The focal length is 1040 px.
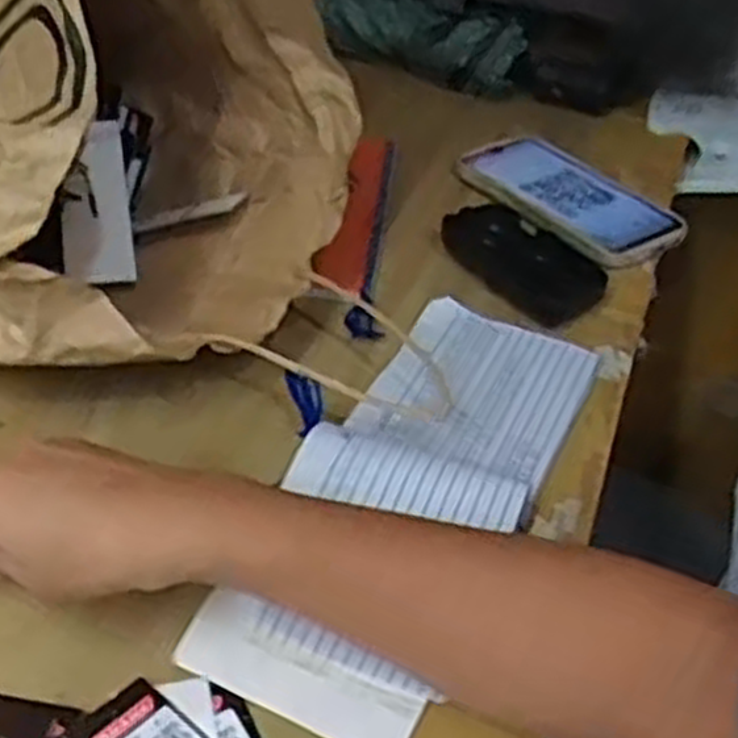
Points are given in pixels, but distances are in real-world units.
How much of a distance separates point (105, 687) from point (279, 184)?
307 millimetres

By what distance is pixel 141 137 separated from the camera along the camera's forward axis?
672 millimetres

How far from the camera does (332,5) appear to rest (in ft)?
2.829

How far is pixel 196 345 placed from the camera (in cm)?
48.4

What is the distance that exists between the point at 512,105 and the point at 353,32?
5.63 inches

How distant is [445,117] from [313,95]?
0.954 feet

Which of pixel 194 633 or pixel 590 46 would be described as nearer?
pixel 194 633

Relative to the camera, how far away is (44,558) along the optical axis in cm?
36.9

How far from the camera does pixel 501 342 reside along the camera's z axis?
1.897 feet

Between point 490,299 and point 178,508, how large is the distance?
0.318 metres

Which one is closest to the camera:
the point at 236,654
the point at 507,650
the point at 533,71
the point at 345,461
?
the point at 507,650

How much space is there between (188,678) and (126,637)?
0.032 meters

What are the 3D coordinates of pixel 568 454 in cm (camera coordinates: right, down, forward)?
(10.1, 4.3, 52.5)

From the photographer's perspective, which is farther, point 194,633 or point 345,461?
point 345,461

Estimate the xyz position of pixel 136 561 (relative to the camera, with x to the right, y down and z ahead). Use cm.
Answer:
(-8.3, 6.8, 36.7)

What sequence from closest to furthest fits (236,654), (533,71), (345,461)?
1. (236,654)
2. (345,461)
3. (533,71)

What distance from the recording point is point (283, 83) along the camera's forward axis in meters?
0.592

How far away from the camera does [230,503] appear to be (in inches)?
14.57

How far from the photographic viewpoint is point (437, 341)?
581 millimetres

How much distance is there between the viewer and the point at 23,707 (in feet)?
1.288

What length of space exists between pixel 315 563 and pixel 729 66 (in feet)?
2.202

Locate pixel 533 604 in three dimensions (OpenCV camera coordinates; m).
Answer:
(0.059, 0.084, 0.369)
